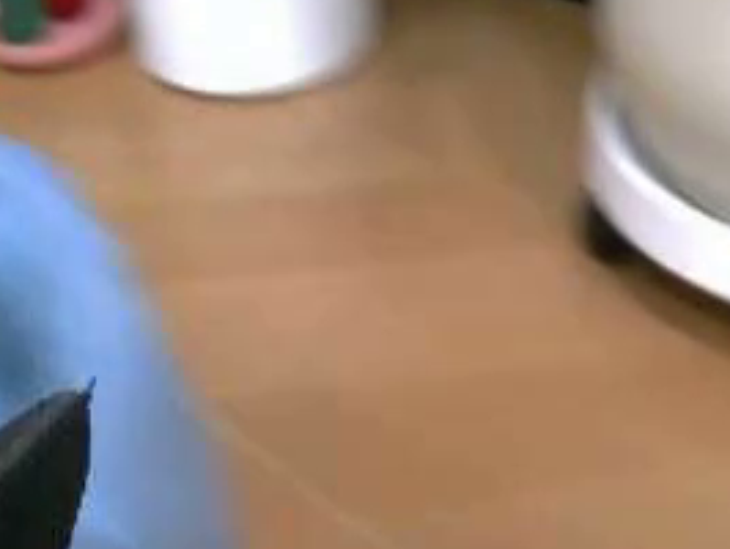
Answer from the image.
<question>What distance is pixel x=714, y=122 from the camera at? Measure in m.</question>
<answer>Its depth is about 0.718 m.</answer>
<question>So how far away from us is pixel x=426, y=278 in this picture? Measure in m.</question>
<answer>Its depth is about 0.910 m.</answer>
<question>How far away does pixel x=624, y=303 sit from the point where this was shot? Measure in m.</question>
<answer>That's 0.867 m.</answer>
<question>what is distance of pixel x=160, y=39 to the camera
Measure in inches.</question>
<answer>About 47.9 in.</answer>
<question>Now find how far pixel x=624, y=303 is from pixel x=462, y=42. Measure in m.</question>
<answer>They're about 0.516 m apart.</answer>
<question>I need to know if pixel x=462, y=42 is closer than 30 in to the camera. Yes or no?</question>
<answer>no</answer>
